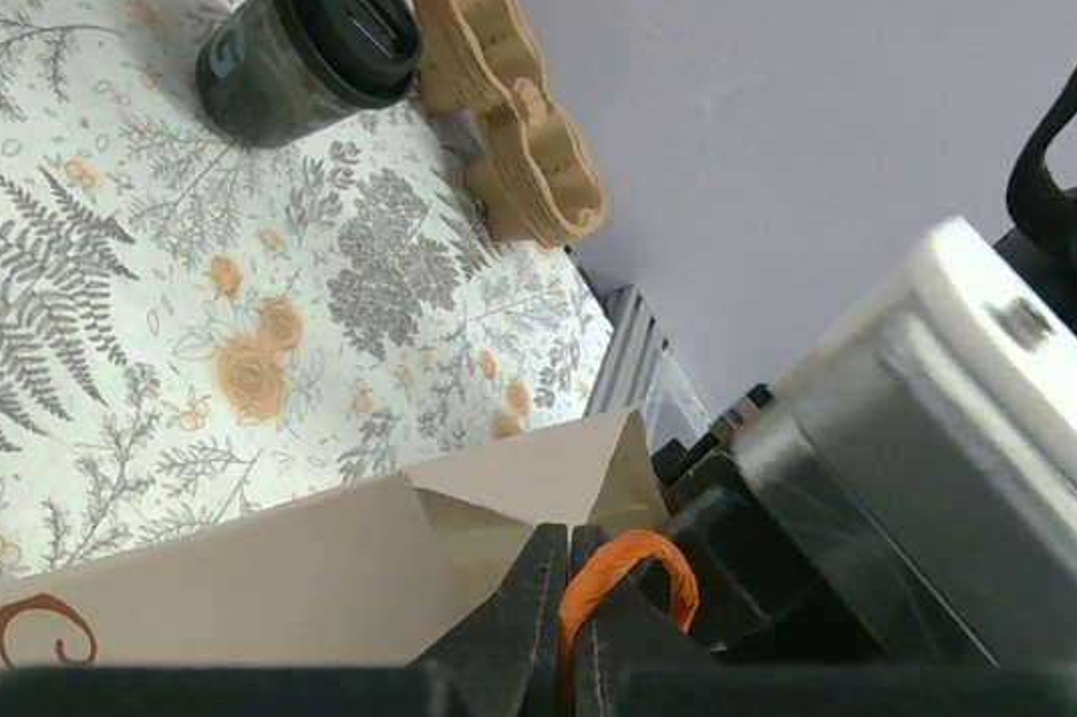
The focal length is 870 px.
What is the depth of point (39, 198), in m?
0.380
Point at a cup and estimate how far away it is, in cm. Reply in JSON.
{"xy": [306, 61], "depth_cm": 42.1}
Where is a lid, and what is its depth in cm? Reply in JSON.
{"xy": [341, 5], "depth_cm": 42.6}
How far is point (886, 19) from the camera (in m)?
0.691
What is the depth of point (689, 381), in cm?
97.2
